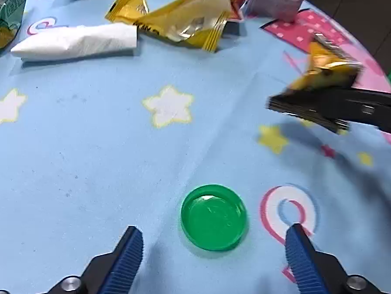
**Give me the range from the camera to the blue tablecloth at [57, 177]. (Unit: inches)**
about 5.7 inches

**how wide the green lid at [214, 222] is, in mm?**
about 40 millimetres

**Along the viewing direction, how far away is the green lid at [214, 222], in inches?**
about 5.8 inches

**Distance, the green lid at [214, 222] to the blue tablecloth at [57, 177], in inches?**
about 3.9 inches

